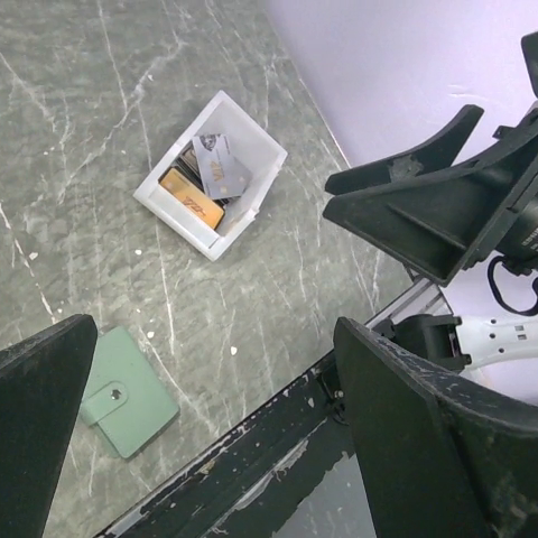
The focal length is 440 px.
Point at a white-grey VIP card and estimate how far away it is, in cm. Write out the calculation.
Position in the image: (225, 178)
Opposite edges: (216, 134), (230, 197)
Span in pixels = sqrt((230 - 216)^2 + (197 - 134)^2) = 65 px
Physical span ≈ 8.7 cm
Depth = focal length * physical span / span in pixels = 440 * 8.7 / 65 = 58.9 cm
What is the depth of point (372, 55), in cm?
77.4
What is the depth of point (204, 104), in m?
0.643
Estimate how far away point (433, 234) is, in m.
0.248
